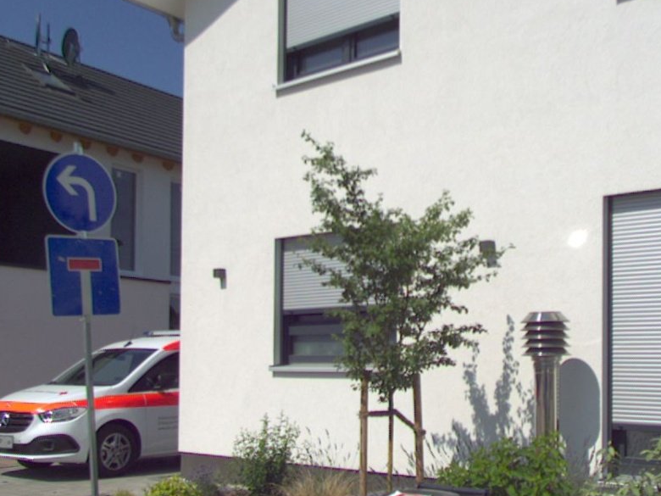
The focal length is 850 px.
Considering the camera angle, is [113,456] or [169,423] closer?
[113,456]

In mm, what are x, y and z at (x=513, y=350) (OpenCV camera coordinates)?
(1583, 856, 7148)

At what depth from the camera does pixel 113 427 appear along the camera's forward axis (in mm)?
10197

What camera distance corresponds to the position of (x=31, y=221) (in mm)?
21015

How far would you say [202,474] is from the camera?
9.67 metres

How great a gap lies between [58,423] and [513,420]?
5534mm

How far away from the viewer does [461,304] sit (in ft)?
21.0

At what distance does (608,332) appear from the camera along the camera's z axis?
6.62 metres

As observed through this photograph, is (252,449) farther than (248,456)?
Yes

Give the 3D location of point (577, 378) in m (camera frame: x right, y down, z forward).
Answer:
(2.02, 1.03, 6.72)

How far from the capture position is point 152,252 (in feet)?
68.1

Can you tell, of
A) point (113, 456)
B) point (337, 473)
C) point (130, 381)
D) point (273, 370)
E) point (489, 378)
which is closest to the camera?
point (489, 378)

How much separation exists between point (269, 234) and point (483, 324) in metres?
3.63

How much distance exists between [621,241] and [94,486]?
20.9 ft

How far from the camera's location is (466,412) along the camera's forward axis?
291 inches

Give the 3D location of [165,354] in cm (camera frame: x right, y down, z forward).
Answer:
(-214, 137, 1111)

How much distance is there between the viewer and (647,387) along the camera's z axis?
6.44 m

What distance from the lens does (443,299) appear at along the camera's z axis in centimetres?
637

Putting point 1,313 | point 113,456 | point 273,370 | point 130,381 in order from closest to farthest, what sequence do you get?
point 273,370 < point 113,456 < point 130,381 < point 1,313

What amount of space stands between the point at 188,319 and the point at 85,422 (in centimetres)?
167

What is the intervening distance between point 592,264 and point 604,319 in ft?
1.46

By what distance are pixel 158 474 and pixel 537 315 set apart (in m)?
5.79
